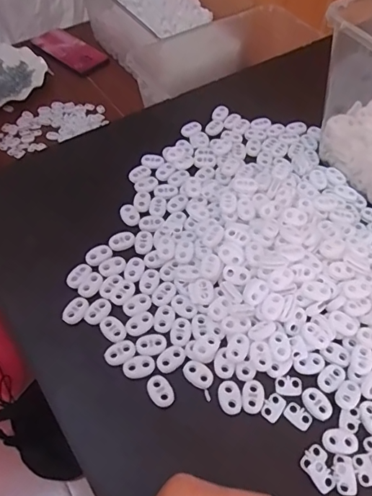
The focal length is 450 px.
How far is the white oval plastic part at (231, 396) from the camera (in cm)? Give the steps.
Edges: (229, 380), (229, 415)
True span across the line of sight ~ 2.4 cm
Apparent span = 415 - 380 = 35 px
Depth = focal length * true span / apparent span = 450 * 2.4 / 35 = 30.9 cm
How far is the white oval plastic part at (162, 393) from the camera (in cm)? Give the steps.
Edges: (151, 376), (169, 406)
True span across the line of sight ~ 2.4 cm
Apparent span = sqrt((169 - 151)**2 + (406 - 376)**2) = 35 px
Depth = focal length * true span / apparent span = 450 * 2.4 / 35 = 30.9 cm
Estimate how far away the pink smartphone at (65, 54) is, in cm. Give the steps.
Edges: (31, 40), (108, 60)
True span across the line of sight ~ 15.9 cm
Apparent span = sqrt((108 - 31)**2 + (60 - 40)**2) = 80 px
Depth = focal length * true span / apparent span = 450 * 15.9 / 80 = 89.4 cm
